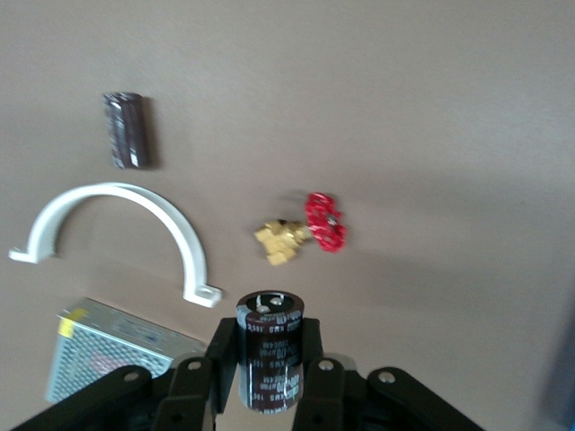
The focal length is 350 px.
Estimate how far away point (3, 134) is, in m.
0.322
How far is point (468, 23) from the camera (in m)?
0.270
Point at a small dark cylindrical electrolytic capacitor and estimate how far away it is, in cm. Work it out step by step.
Location: (270, 314)
Edges: (269, 291), (269, 413)
Size in pixels = 413 - 291 = 122 px
Real size ≈ 5.3 cm
Depth = focal length * real size / size in pixels = 350 * 5.3 / 122 = 15.2 cm
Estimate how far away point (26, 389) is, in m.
0.389
